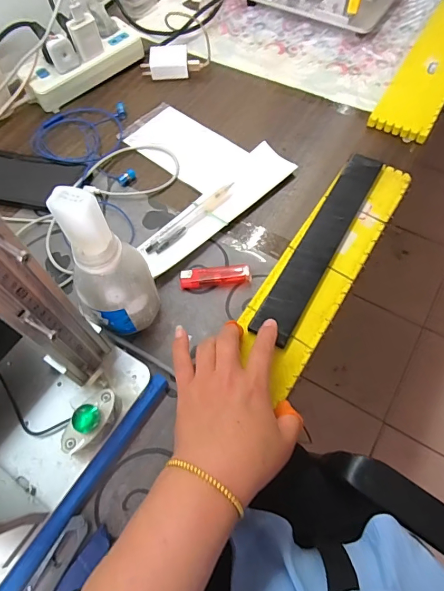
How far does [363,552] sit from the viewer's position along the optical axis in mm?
346

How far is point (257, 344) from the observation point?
357mm

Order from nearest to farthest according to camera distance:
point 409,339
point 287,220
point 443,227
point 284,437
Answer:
1. point 284,437
2. point 287,220
3. point 409,339
4. point 443,227

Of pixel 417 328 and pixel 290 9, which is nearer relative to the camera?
pixel 290 9

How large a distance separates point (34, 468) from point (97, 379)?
0.09 m

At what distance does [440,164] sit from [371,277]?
0.70 metres

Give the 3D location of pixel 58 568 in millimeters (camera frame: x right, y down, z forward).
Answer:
(-134, 225, 321)

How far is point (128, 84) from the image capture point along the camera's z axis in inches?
24.63

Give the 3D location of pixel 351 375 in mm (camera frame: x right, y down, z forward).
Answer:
(347, 214, 1042)

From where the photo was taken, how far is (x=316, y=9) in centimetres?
65.8

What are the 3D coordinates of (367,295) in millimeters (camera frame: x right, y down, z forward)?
(414, -1, 1115)

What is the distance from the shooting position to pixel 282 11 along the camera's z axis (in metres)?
0.69

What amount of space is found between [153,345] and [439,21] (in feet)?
2.33

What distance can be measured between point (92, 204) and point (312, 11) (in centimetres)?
62.0

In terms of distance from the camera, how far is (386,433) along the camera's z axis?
98.7 cm

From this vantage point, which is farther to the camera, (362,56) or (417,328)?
(417,328)

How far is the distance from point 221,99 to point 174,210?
22.2 centimetres

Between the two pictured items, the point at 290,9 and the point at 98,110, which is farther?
the point at 290,9

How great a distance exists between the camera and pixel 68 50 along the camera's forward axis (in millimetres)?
568

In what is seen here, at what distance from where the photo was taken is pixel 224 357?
335 mm

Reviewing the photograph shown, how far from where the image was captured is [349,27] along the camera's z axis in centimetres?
64.1

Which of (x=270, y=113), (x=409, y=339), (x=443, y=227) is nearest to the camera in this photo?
(x=270, y=113)

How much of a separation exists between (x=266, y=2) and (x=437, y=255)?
87.2 cm
